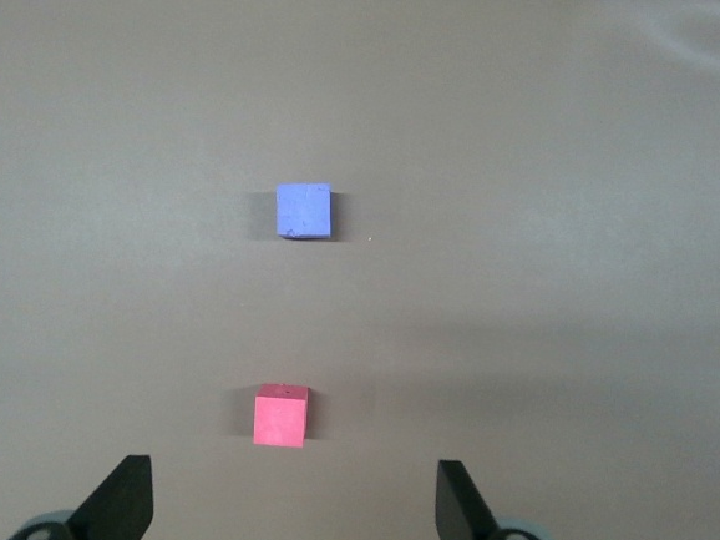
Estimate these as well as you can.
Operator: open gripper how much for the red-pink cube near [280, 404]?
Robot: The red-pink cube near [280, 404]: about 61 mm.
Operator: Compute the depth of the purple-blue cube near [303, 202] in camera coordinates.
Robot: Roughly 551 mm.
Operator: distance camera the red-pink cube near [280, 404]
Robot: Somewhere near 573 mm.
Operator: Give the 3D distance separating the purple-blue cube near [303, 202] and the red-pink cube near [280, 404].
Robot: ~237 mm
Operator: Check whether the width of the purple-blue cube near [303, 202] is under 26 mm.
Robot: No.
